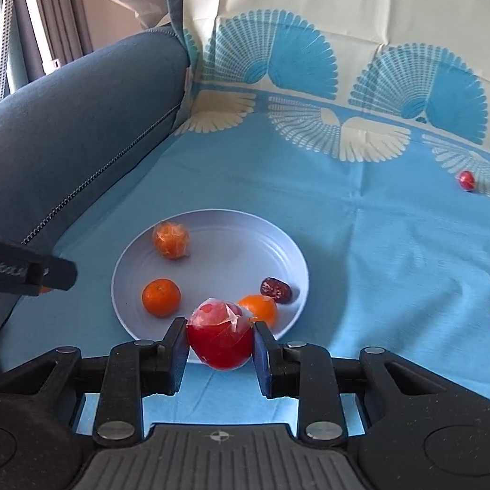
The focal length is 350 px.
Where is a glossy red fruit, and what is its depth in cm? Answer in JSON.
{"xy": [220, 332], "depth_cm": 12.6}
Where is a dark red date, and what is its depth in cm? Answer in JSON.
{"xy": [272, 287], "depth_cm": 34.1}
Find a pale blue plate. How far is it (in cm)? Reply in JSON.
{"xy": [236, 249], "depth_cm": 39.6}
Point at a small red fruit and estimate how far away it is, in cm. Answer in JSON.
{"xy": [466, 179], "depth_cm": 44.6}
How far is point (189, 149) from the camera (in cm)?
56.5
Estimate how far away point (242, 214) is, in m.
0.411
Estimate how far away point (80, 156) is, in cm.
43.8
